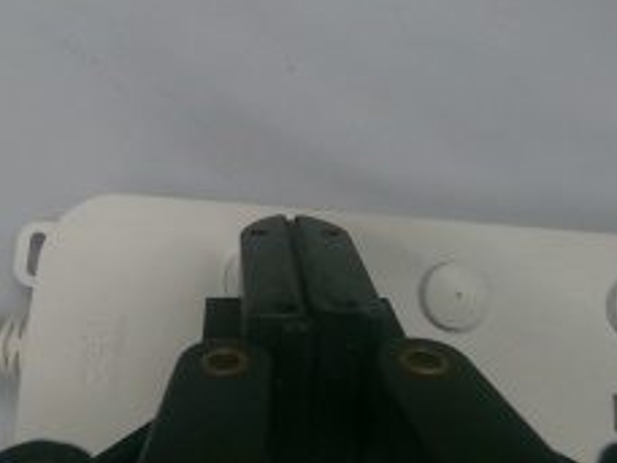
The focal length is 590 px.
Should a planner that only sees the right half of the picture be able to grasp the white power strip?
Yes.

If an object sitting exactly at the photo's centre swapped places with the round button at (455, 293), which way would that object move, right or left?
Right.

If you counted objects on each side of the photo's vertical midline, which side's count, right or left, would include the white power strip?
Right.

